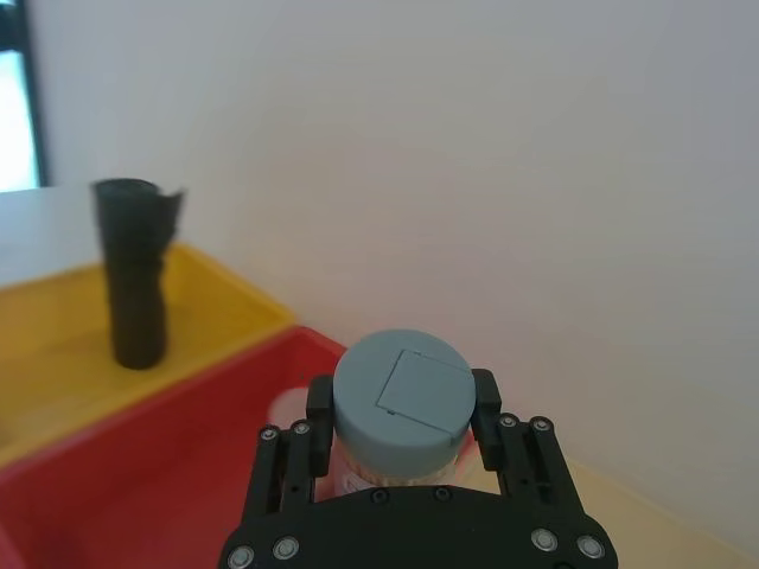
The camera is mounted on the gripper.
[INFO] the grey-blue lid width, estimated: 0.046 metres
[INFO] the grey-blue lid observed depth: 0.158 metres
